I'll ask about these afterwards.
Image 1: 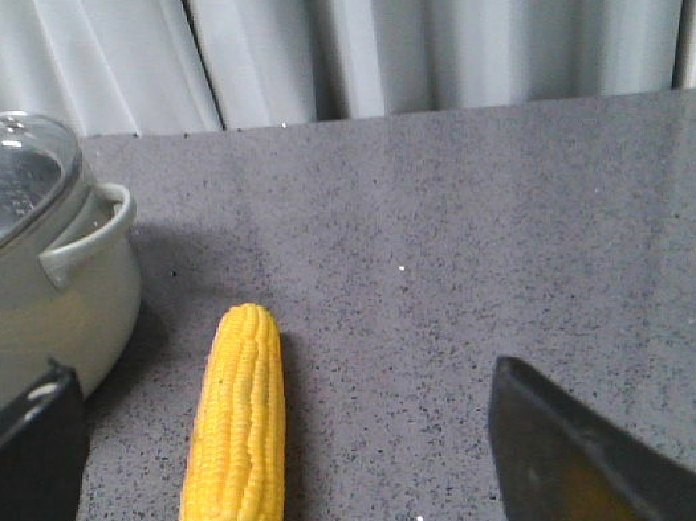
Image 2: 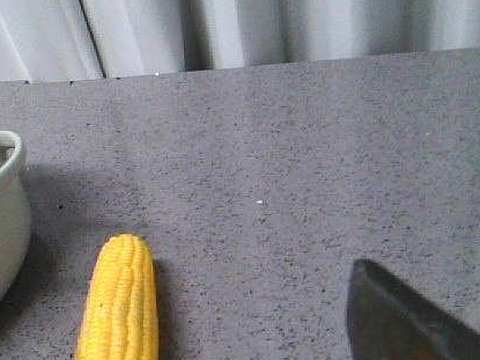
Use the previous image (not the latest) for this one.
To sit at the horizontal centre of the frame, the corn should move right.
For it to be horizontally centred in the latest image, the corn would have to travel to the right.
